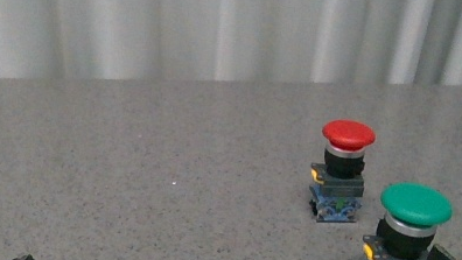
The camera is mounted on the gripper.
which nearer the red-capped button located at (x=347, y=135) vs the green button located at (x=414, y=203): The green button.
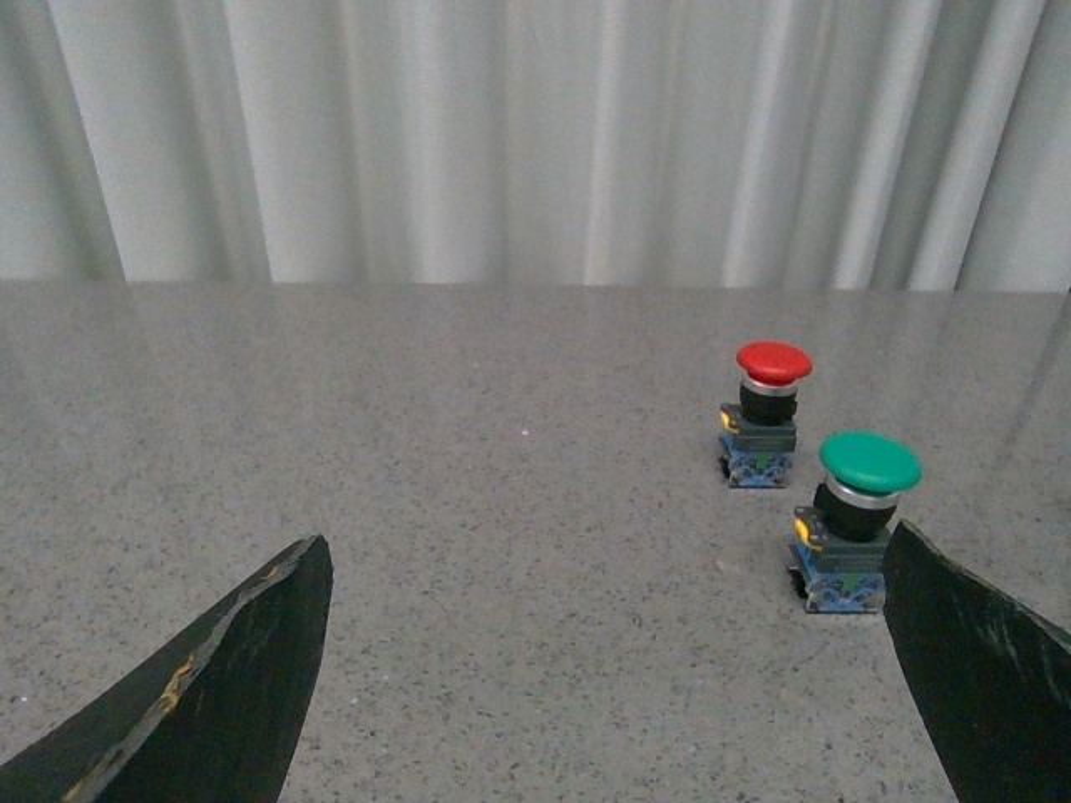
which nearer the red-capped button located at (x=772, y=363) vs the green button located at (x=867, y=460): The green button.
